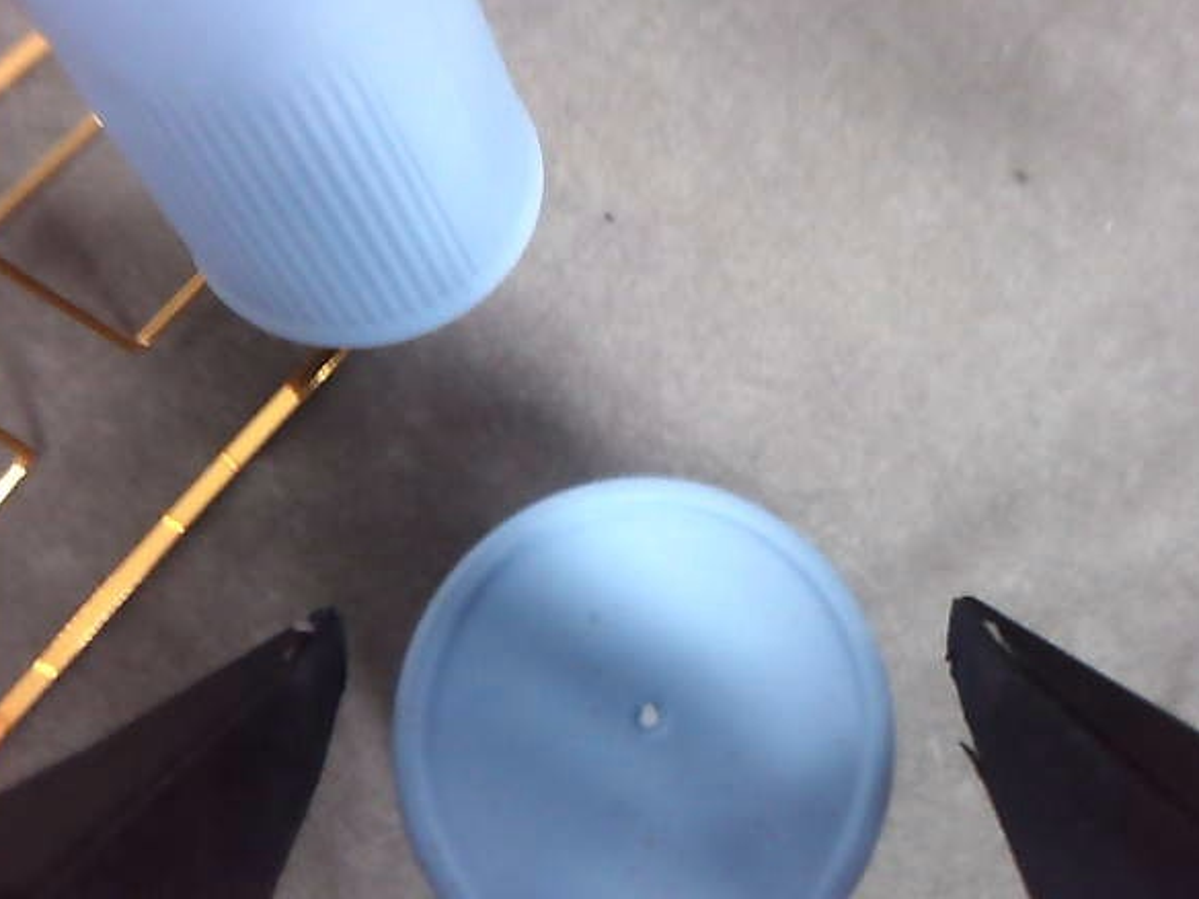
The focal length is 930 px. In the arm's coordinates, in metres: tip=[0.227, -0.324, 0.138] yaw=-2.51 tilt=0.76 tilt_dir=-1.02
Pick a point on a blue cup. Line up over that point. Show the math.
Blue cup: at (294, 72)
Where the gripper would land: (657, 631)
Gap right in the picture ≈ -0.055 m
Gap up in the picture ≈ 0.082 m
Picture right, in the arm's axes = (cos(yaw), sin(yaw)) = (cos(-2.51), sin(-2.51)) = (-0.807, -0.590)
Picture up, in the arm's axes = (-sin(yaw), cos(yaw)) = (0.590, -0.807)
Move = gap right * picture right + gap up * picture up = -0.055 * (-0.807, -0.590) + 0.082 * (0.590, -0.807) = (0.093, -0.034) m
Target = tip + move = (0.227, -0.324) + (0.093, -0.034) = (0.320, -0.358) m
Distance to move = sqrt(0.093^2 + (-0.034)^2) = 0.099 m
Lined up before moving (within 0.02 m)? 0.099 >= 0.02, so no
